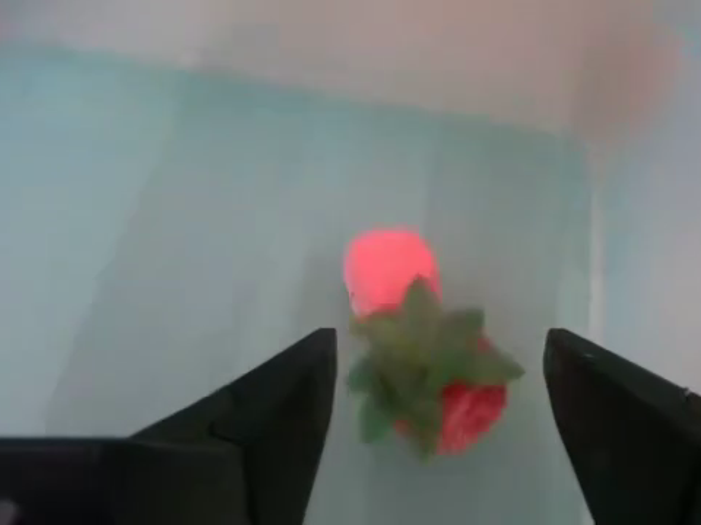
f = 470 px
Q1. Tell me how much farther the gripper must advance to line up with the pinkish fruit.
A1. 25 millimetres

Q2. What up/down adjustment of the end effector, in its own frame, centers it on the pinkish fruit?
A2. 11 millimetres up

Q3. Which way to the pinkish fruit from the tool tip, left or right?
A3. left

